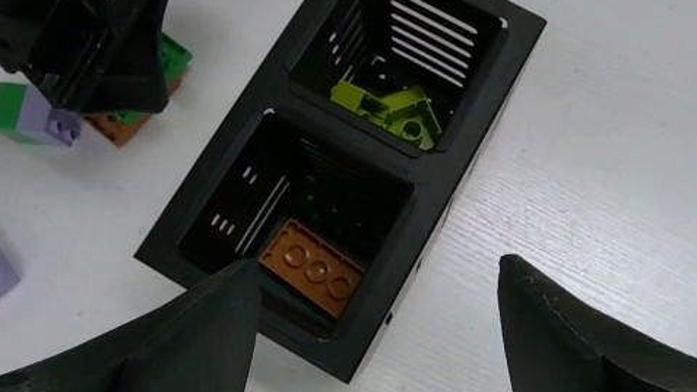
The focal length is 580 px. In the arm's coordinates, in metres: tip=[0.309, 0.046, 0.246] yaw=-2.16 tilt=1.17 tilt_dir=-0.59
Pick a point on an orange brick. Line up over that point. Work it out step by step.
Orange brick: at (316, 265)
Where the gripper would land: (385, 310)
Error right in the picture ≈ -0.042 m
Error up in the picture ≈ 0.037 m
Picture right, in the arm's axes = (cos(yaw), sin(yaw)) = (cos(-2.16), sin(-2.16)) = (-0.556, -0.831)
Picture up, in the arm's axes = (-sin(yaw), cos(yaw)) = (0.831, -0.556)
Move = error right · picture right + error up · picture up = -0.042 · (-0.556, -0.831) + 0.037 · (0.831, -0.556) = (0.054, 0.014) m
Goal = tip + move = (0.309, 0.046) + (0.054, 0.014) = (0.363, 0.060) m
Length of the move = √(0.054² + 0.014²) = 0.056 m
Lined up already (within 0.02 m)? 0.056 ≥ 0.02, so no
